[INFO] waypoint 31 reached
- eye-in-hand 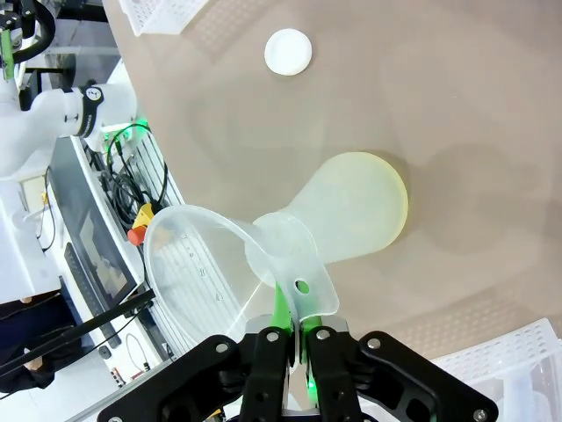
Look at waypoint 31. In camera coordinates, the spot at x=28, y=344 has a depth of 54 in.
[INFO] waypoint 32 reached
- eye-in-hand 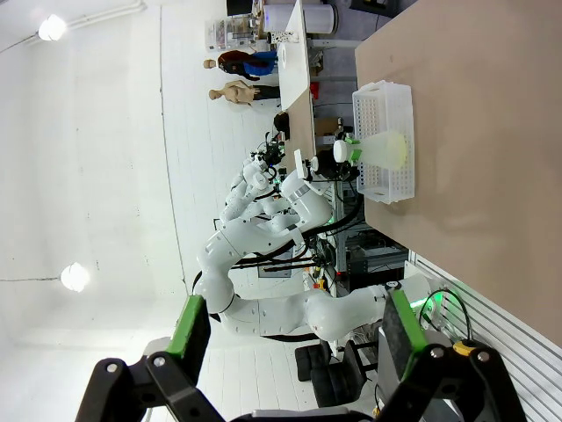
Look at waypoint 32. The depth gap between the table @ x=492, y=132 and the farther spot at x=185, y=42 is 148 in.
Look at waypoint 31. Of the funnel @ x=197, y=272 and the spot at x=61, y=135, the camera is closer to the funnel @ x=197, y=272.
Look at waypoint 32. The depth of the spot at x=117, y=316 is 179 in.
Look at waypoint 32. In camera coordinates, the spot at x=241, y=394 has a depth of 120 in.
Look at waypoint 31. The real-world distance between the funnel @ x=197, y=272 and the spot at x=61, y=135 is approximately 25 in.
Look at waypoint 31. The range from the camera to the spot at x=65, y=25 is 91 in.
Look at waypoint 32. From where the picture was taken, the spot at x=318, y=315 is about 33 in away.
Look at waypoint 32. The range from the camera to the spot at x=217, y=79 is 174 in.
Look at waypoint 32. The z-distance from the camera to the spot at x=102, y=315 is 178 in.
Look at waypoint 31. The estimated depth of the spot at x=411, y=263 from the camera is 12 in.
